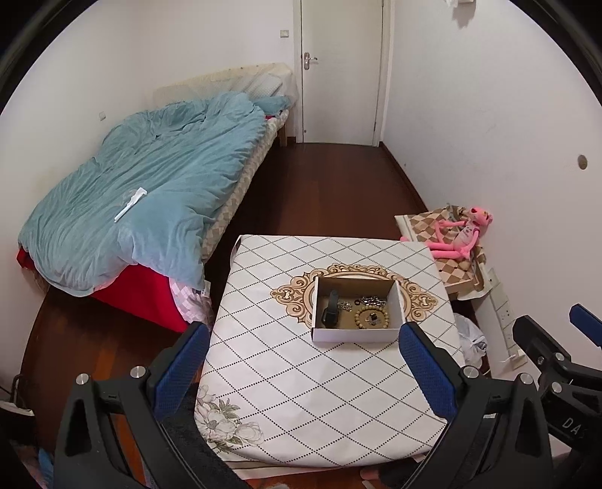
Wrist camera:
Operator: Next: depth of the spot at (336, 164) minus depth of the spot at (263, 105). Roughly is fine. Use a full sentence.
Robot: How much farther the spot at (336, 164) is than the spot at (263, 105) from the camera: 0.4 m.
Operator: Relative to the camera, is the spot at (254, 208) nearer than the spot at (345, 95)? True or false?
Robot: true
Operator: When you look at this photo, can you tell me which of the two, the spot at (271, 436) or the spot at (244, 159), is positioned farther away from the camera that took it? Use a full sentence.
Robot: When the spot at (271, 436) and the spot at (244, 159) are compared by camera distance, the farther is the spot at (244, 159).
Operator: Depth to the spot at (249, 231), please. Roughly is fine. Use a full sentence.
Robot: The range from the camera to the spot at (249, 231) is 1.4 m.
Operator: How much distance lies between the spot at (345, 95) and the spot at (336, 164), point to point? Roughly is fine. Use a full sentence.
Robot: The distance from the spot at (345, 95) to the spot at (336, 164) is 0.8 m.
